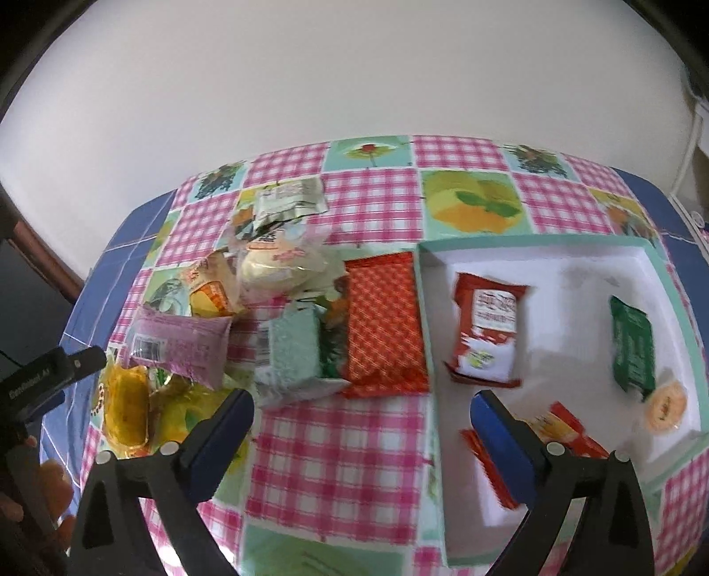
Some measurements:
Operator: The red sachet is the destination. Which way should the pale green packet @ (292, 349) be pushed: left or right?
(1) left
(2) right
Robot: (2)
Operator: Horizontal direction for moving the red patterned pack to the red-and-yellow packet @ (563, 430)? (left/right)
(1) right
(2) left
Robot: (1)
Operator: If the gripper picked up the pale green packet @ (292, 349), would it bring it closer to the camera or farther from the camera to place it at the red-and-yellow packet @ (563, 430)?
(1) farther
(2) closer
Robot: (2)
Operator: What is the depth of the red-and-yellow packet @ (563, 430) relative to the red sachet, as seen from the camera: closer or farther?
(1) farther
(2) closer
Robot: (2)
